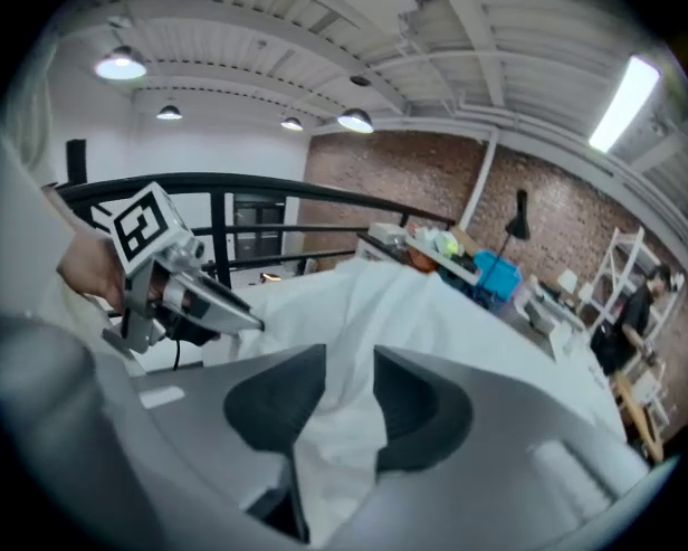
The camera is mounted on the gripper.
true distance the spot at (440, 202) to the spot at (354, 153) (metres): 2.66
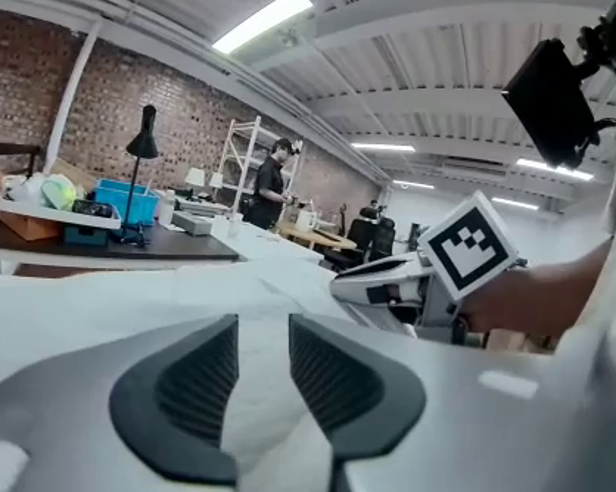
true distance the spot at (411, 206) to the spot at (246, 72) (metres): 4.94
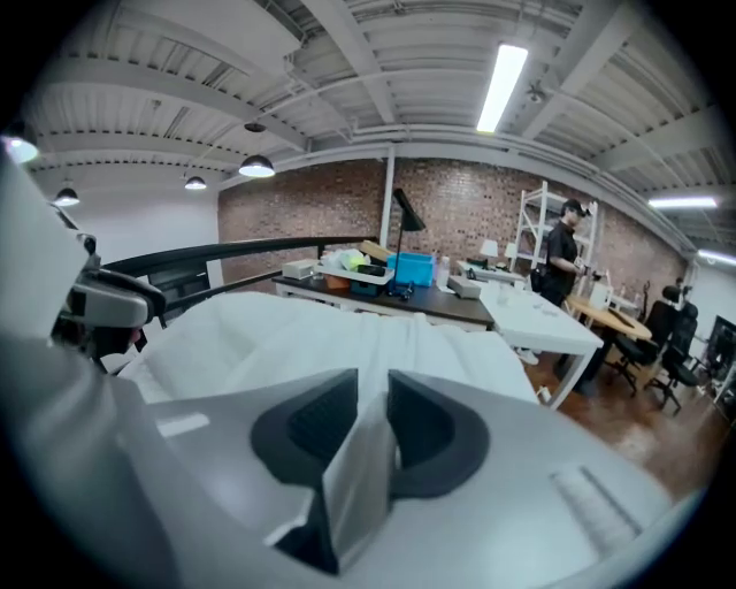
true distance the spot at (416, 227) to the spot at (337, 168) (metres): 2.93
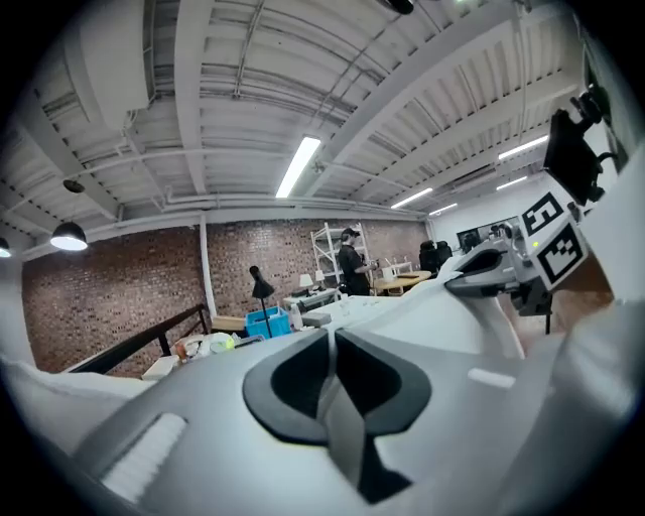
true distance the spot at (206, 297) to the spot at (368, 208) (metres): 4.25
